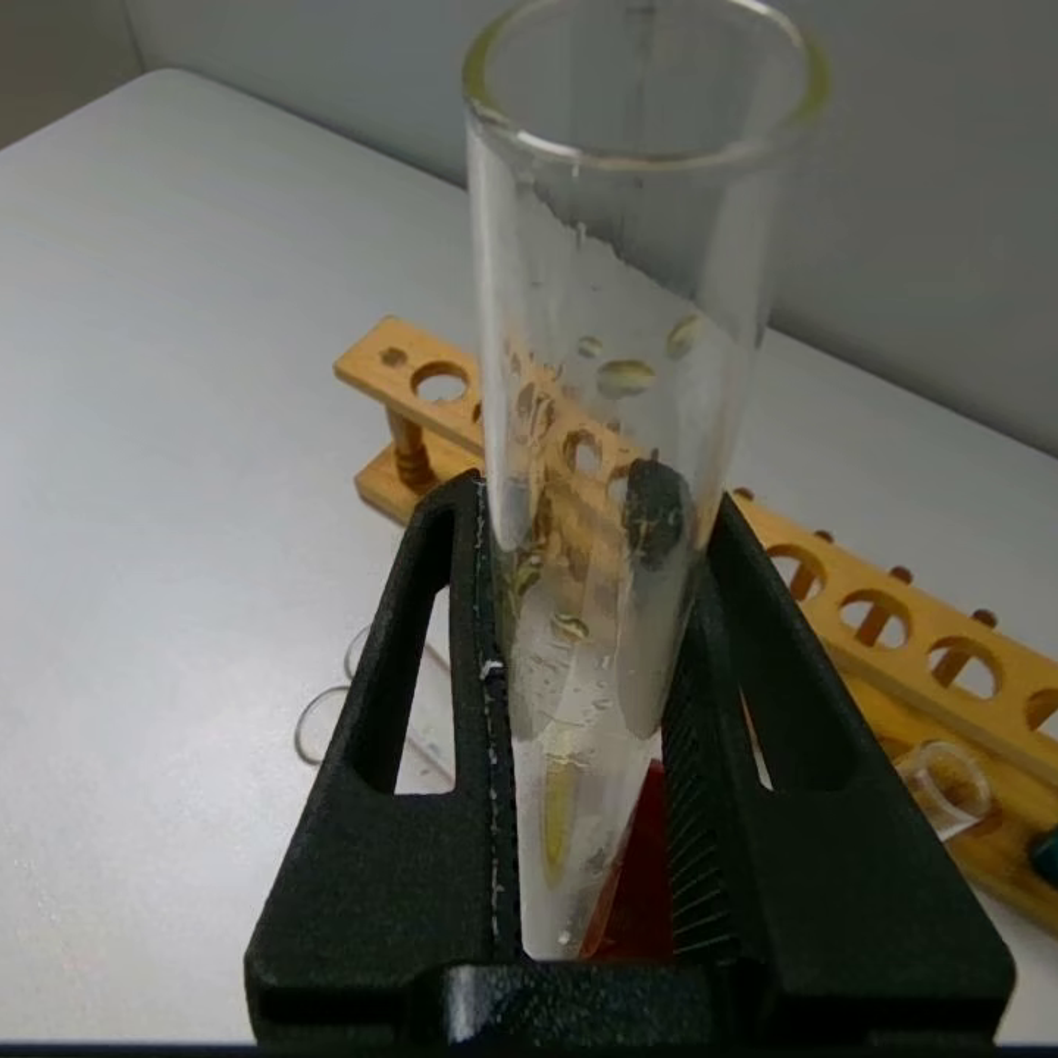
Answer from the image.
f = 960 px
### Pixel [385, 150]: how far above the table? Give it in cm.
0.0

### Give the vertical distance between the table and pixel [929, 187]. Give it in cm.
10.4

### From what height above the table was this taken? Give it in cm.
34.0

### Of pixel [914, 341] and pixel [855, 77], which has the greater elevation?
pixel [855, 77]

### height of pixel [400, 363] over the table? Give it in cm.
8.3

